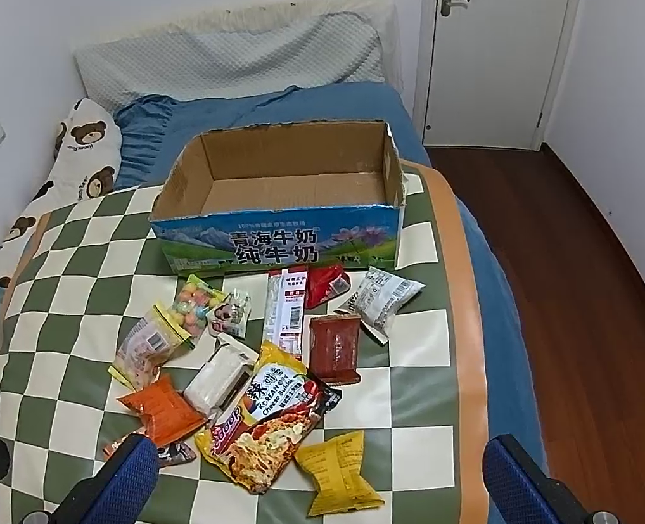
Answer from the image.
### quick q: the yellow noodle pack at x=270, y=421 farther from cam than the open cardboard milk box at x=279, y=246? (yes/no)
No

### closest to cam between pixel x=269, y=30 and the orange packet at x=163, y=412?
Of pixel x=269, y=30 and the orange packet at x=163, y=412, the camera is closer to the orange packet at x=163, y=412.

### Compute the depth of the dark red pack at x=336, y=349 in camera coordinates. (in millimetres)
The camera is separated from the dark red pack at x=336, y=349 by 459 mm.

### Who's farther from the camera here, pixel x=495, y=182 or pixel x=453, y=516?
Between pixel x=453, y=516 and pixel x=495, y=182, the one that lies farther from the camera is pixel x=495, y=182.

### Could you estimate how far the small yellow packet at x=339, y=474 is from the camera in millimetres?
The range from the camera to the small yellow packet at x=339, y=474 is 366 mm.

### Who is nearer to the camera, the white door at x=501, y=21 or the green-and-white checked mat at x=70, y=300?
Depth-wise, of the white door at x=501, y=21 and the green-and-white checked mat at x=70, y=300, the nearer is the green-and-white checked mat.

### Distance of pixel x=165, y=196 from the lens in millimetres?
Pixel x=165, y=196 appears at a camera distance of 535 mm.

